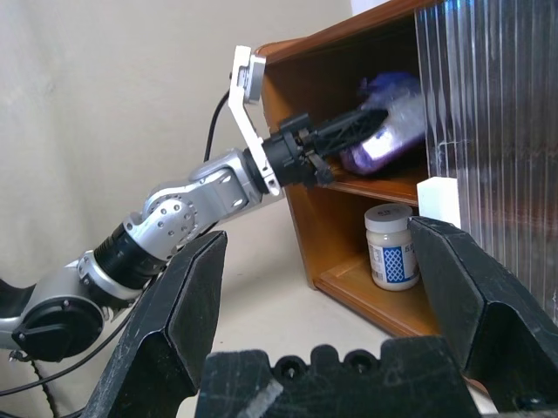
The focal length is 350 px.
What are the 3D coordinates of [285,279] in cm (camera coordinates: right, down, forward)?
(1.2, 9.6, 46.3)

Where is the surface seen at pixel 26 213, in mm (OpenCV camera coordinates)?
(-437, 9, 592)

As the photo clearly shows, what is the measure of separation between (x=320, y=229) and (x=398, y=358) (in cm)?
35.5

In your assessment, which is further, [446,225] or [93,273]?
[93,273]

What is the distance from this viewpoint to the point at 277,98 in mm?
346

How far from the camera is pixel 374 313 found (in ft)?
1.125

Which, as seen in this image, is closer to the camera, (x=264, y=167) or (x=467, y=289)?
(x=467, y=289)

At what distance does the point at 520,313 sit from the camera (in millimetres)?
63

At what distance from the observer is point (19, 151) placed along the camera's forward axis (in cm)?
57.3

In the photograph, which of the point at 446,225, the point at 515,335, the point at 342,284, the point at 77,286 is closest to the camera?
the point at 515,335

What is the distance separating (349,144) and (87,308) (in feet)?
0.833

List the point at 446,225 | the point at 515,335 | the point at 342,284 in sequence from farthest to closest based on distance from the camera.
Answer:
1. the point at 342,284
2. the point at 446,225
3. the point at 515,335

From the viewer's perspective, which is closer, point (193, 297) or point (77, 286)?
point (193, 297)

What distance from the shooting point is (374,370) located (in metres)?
0.060

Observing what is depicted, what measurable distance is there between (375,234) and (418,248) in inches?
10.37

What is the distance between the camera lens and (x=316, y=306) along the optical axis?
0.397 metres

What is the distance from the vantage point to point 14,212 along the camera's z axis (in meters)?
0.584

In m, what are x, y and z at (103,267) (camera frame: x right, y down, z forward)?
(-0.143, 0.049, 0.282)

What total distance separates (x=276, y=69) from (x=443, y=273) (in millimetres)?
303

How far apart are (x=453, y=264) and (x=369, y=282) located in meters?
0.332

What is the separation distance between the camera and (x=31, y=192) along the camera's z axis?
1.939 ft

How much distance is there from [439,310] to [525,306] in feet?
0.079

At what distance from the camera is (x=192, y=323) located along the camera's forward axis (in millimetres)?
76
